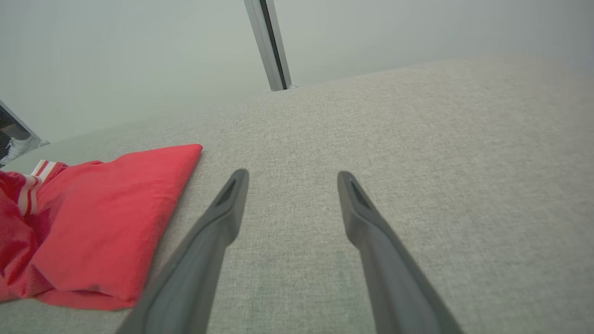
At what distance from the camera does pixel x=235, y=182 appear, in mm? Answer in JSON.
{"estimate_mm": 96}

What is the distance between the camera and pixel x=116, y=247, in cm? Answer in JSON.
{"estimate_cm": 15.0}

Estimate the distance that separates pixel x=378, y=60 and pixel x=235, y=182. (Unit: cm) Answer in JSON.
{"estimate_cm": 63.6}

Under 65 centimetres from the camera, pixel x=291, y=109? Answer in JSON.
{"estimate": true}

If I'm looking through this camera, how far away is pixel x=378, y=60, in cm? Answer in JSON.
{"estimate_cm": 60.5}

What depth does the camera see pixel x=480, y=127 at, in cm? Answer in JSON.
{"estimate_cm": 19.8}

